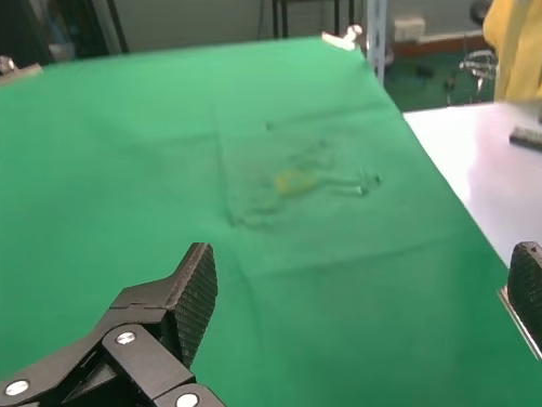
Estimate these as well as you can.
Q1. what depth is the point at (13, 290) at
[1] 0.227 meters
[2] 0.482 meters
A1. [2]

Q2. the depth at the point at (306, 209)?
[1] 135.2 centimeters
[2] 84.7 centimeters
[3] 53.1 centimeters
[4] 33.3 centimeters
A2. [3]

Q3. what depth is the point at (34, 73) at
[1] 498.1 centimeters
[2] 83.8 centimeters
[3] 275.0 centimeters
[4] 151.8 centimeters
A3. [2]

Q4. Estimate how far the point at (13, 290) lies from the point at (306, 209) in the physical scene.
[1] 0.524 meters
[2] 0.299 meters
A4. [2]

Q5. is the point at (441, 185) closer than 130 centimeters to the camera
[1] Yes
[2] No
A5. [1]

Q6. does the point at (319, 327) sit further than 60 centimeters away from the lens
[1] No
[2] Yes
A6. [1]

